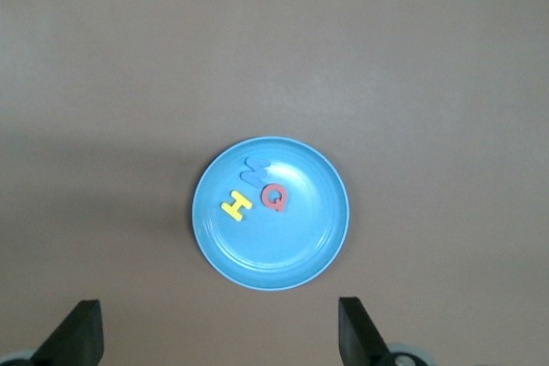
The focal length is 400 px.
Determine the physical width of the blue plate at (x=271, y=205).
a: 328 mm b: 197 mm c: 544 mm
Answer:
b
